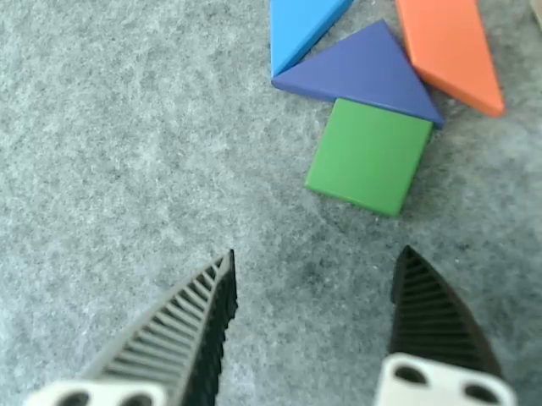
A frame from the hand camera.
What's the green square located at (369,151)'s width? 3.0 centimetres
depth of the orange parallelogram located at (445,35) 11.9 centimetres
